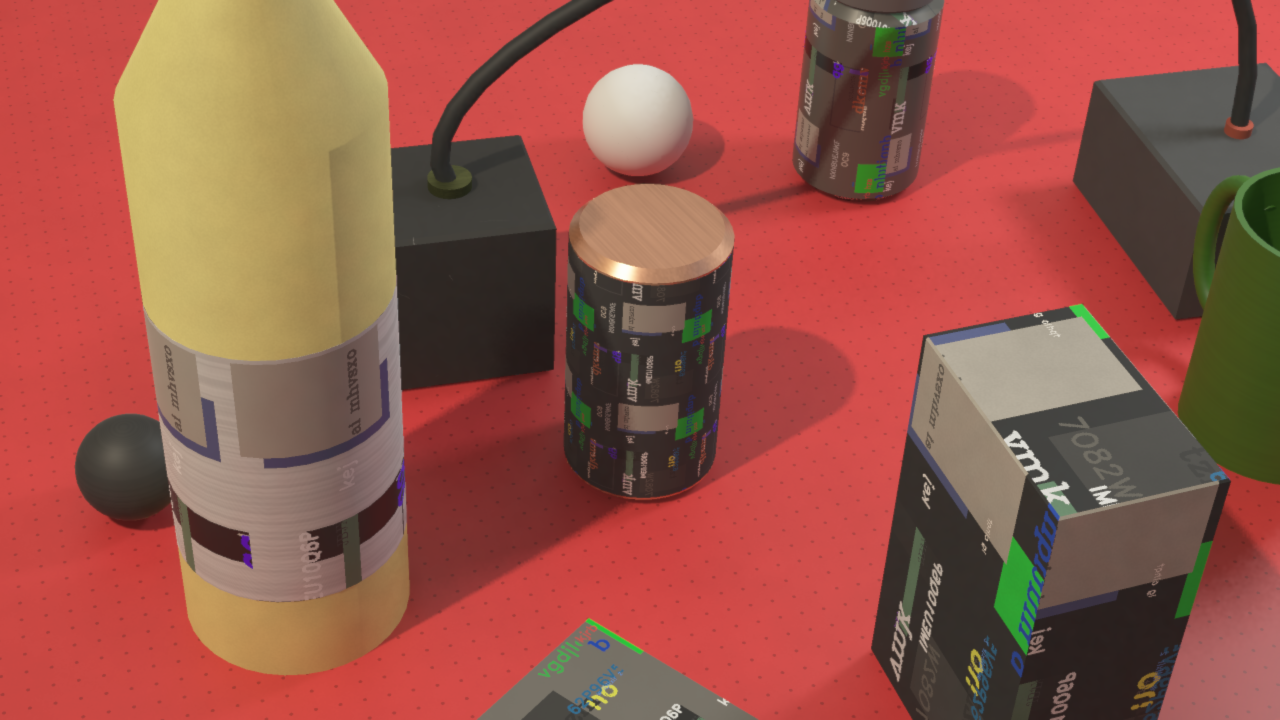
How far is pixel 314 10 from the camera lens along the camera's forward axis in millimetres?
626

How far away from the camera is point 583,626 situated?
769 millimetres

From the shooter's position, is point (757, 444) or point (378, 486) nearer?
point (378, 486)

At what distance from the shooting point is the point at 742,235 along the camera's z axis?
1004 millimetres

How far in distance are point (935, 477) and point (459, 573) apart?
0.700 feet

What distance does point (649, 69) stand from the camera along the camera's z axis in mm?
1016

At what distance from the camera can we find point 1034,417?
65.7cm

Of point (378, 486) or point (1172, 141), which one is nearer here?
point (378, 486)

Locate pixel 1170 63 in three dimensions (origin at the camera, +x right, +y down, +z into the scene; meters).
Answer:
(0.305, -0.170, 1.153)

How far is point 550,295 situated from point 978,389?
0.269 meters

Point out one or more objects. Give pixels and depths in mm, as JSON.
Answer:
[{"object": "box", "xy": [1041, 529], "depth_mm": 632}, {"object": "mug", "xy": [1238, 330], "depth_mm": 846}]

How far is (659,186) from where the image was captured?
81.8cm

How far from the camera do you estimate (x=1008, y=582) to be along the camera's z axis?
661 millimetres

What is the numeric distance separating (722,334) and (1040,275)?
0.787 ft

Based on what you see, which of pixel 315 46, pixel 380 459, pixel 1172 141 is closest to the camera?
pixel 315 46

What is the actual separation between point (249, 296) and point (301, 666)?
17.8 centimetres

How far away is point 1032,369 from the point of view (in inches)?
26.62

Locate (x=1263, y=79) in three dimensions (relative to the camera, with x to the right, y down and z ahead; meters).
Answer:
(0.316, -0.142, 1.017)
